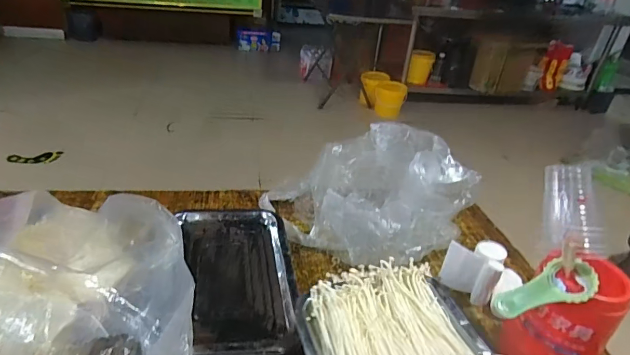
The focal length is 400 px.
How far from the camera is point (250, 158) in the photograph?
2387 millimetres

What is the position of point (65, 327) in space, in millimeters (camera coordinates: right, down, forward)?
(-260, 156, 406)

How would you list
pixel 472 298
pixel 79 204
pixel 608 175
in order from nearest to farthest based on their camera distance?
pixel 472 298
pixel 79 204
pixel 608 175

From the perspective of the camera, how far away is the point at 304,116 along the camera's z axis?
267.5 cm

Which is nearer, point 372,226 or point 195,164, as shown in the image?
point 372,226

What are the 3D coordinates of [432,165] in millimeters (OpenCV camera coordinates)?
(182, -21, 649)

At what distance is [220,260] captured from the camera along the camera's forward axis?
0.58m

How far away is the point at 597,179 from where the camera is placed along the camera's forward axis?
2.25 m

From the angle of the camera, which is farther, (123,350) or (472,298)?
(472,298)

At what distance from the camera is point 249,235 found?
61.6 centimetres

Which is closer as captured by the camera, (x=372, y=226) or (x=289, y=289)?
(x=289, y=289)

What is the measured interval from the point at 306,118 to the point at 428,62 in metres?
0.87

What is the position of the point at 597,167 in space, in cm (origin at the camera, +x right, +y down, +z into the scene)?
(145.8, -6.1, 223.9)

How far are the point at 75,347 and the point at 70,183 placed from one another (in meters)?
1.81

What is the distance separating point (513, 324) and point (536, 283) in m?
0.09

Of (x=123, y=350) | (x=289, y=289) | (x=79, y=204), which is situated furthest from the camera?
(x=79, y=204)

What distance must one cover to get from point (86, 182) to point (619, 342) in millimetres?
2331

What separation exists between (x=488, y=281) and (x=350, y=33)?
2.48 m

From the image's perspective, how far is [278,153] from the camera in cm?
244.2

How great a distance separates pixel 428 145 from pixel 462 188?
97 millimetres

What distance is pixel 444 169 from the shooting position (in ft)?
2.17

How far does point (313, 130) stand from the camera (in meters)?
2.60

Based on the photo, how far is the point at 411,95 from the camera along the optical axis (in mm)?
2838
